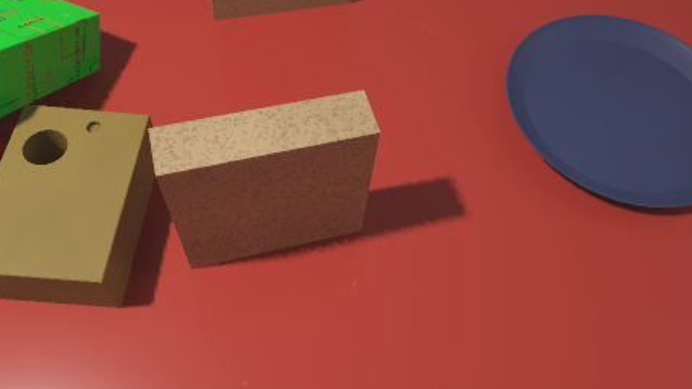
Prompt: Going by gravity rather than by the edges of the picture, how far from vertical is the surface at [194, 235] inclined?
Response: 0°.

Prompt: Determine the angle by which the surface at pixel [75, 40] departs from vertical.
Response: 0°.

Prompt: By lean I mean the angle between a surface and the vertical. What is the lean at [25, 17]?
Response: 64°.

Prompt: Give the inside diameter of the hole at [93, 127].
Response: 0.8 centimetres.

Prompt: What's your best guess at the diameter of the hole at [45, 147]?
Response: 2.2 centimetres.

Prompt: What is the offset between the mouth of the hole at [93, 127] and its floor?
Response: 0.3 centimetres.

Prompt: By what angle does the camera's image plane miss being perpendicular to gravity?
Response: 31°.

